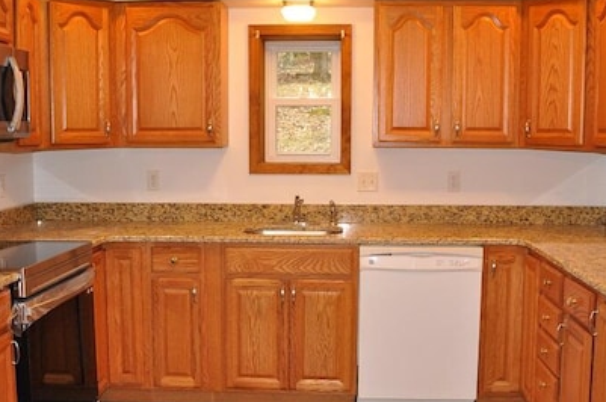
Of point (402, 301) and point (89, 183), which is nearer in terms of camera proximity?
point (402, 301)

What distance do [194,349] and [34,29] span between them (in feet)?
5.81

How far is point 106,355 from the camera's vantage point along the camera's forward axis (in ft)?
12.5

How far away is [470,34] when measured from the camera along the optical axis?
3852 millimetres

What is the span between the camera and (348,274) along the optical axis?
371cm

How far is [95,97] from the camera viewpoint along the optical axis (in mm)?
3950

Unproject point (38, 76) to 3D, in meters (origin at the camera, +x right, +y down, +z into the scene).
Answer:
(-1.31, -0.62, 3.75)

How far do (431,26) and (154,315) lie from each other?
2052mm

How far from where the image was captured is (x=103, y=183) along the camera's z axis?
4.35 m

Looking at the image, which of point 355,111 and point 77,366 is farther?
point 355,111

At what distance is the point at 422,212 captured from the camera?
166 inches

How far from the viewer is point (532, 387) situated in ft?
11.5

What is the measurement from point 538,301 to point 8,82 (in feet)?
8.44

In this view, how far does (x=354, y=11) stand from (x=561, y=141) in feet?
4.37

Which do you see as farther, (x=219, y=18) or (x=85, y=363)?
(x=219, y=18)

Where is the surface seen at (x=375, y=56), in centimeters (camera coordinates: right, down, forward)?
(38, -75, 388)

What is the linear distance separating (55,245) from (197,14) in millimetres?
1436

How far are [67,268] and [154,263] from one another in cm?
69

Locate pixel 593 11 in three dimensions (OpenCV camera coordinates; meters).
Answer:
(1.37, -0.90, 3.53)

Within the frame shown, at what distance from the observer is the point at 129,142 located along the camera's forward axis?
4.03m

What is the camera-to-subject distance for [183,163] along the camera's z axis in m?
4.33
